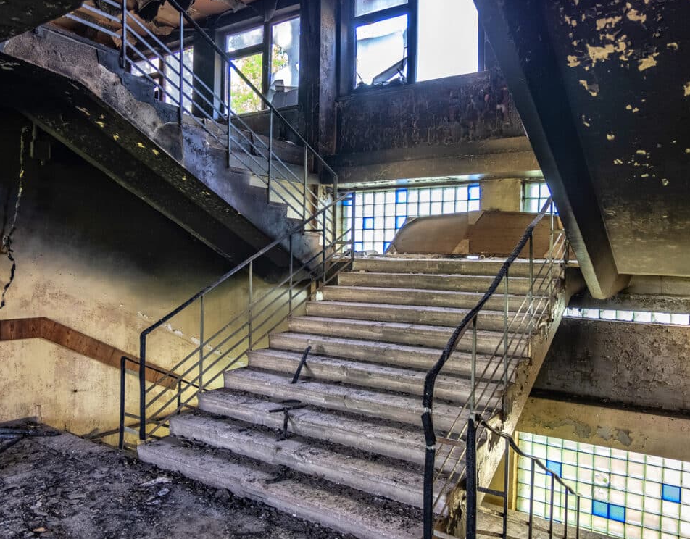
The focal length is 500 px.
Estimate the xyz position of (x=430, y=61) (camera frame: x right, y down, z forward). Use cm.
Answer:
(144, -348, 840)

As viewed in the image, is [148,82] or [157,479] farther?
[148,82]

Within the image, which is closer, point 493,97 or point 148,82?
point 148,82

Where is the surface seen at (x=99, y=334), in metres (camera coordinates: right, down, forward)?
(-3.45, 0.91, 7.07)

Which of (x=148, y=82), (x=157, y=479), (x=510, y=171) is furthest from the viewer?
(x=510, y=171)

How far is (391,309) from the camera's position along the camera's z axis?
5571mm

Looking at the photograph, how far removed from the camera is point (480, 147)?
7790 millimetres

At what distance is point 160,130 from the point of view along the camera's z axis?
5.12 metres

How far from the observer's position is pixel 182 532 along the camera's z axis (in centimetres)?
347

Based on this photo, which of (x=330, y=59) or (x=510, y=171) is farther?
(x=330, y=59)

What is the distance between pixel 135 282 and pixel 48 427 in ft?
7.59

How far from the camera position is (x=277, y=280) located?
8391 mm

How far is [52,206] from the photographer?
21.3 feet

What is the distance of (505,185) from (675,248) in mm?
3751

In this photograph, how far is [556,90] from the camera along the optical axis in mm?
2858

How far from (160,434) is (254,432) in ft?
13.0

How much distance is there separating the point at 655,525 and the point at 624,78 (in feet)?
20.3

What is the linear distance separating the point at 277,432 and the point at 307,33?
7.48 meters

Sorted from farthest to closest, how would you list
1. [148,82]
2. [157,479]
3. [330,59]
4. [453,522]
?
[330,59]
[148,82]
[157,479]
[453,522]

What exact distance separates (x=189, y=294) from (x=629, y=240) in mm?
6314

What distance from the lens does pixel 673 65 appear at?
2543 mm

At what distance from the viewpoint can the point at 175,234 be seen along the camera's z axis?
25.9 ft

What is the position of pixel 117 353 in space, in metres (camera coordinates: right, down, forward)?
(-3.26, 1.21, 7.22)
